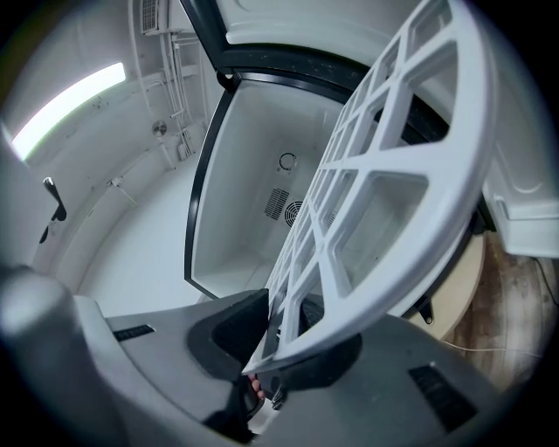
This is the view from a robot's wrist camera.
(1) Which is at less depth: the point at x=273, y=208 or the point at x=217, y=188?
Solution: point at x=217, y=188
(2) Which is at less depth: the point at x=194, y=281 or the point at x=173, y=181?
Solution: point at x=194, y=281
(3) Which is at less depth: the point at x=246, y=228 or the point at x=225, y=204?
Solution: point at x=225, y=204
